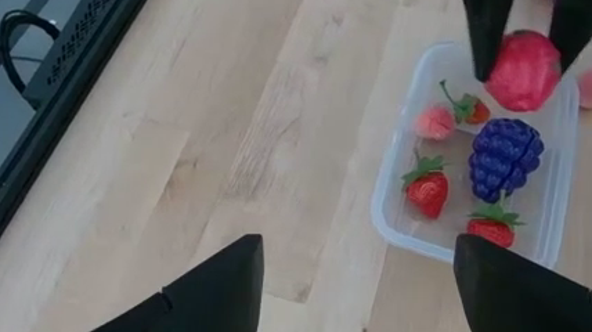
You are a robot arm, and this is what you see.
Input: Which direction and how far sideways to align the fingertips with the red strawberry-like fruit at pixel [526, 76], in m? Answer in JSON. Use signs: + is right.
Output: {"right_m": 0.115}
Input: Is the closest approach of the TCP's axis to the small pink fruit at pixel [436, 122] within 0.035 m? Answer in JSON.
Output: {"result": false}
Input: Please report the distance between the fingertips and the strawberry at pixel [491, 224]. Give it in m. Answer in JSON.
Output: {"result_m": 0.232}
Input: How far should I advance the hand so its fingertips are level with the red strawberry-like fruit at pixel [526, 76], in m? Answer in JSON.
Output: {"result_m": 0.184}
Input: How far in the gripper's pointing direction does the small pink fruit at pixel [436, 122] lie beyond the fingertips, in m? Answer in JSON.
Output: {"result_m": 0.255}
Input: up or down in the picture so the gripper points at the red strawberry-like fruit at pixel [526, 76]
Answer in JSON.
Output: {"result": "up"}
